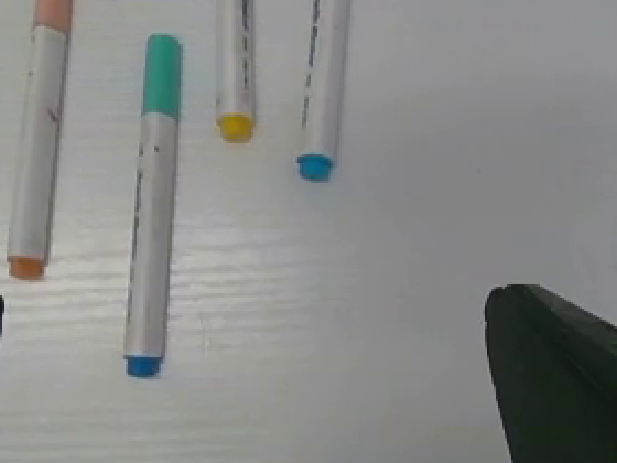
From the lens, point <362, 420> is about 0.30 metres away.
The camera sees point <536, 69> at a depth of 0.32 metres.
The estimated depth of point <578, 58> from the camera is 0.32 metres.
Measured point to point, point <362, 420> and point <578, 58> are 0.15 metres apart.
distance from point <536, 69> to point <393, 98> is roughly 0.05 metres
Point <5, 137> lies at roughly 0.32 metres from the camera.
